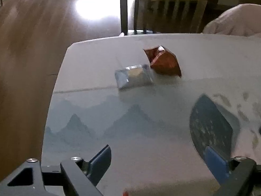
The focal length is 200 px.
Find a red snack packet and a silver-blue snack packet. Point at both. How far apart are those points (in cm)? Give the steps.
Red snack packet: pixel (164, 61), depth ≈ 44.5 cm
Silver-blue snack packet: pixel (133, 76), depth ≈ 45.6 cm
Gap across the image ≈ 7.7 cm
Depth gap = 45.6 - 44.5 = 1.1 cm
Total distance = √(gap across the image² + depth gap²) = √(7.7² + 1.1²) = 7.8 cm
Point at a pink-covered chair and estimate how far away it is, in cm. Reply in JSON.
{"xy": [259, 21], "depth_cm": 76.5}
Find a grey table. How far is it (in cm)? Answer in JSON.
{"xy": [150, 130], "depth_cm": 40.2}
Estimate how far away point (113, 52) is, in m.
0.514
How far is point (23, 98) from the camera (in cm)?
122.9
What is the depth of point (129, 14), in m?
1.942
